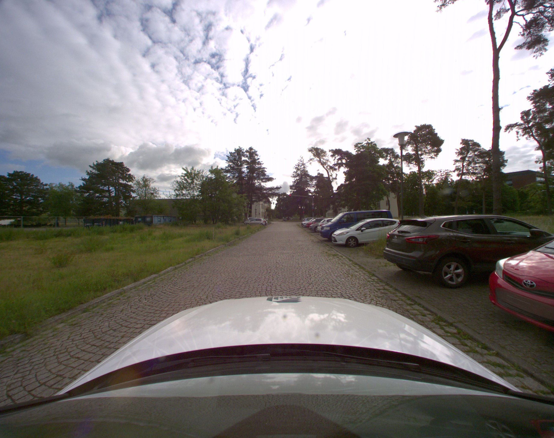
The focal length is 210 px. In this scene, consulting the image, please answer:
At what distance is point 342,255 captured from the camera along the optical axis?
8.61m

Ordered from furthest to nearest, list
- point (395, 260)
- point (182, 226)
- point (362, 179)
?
point (362, 179) > point (182, 226) > point (395, 260)

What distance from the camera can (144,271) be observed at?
228 inches

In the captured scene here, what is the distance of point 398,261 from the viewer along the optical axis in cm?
519

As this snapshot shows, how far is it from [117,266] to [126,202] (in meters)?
62.2

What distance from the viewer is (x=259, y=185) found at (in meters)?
60.9

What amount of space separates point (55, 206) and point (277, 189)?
2550 inches

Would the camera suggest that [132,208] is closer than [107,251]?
No

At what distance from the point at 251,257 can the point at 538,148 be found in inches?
1968

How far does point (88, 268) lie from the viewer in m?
6.58

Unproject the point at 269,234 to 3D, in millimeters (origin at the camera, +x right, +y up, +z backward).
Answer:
(-1013, -1538, -18906)

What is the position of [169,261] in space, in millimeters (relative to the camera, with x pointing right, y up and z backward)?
(-3844, -1498, -7168)

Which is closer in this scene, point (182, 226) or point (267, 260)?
point (267, 260)

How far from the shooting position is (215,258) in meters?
8.41

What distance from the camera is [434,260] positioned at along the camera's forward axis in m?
4.57

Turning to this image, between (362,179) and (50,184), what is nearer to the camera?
(362,179)

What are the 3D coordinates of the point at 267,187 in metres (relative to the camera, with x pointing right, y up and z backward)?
(-3.99, 8.81, -61.51)

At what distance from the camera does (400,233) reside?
531cm

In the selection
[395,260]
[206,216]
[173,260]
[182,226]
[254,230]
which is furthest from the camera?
[206,216]

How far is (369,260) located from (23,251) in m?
15.7

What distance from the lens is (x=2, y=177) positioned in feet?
196

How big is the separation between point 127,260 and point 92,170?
226 feet

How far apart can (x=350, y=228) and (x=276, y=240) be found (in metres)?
5.03
